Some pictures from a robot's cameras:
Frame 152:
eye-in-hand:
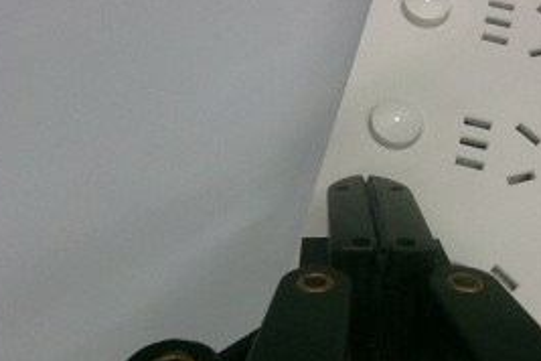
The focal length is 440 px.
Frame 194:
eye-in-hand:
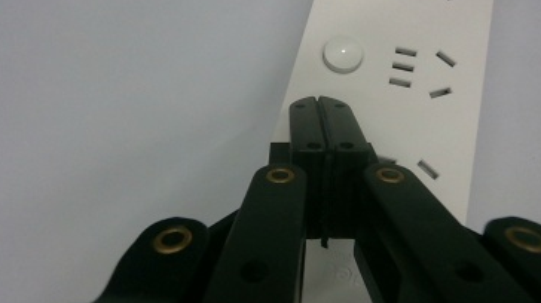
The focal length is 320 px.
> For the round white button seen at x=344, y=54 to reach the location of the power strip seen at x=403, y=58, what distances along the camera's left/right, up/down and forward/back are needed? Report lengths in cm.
Right by 2.2 centimeters, down by 0.2 centimeters and back by 0.0 centimeters.
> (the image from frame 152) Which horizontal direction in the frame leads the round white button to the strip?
Right.
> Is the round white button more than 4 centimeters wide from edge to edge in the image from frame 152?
No.
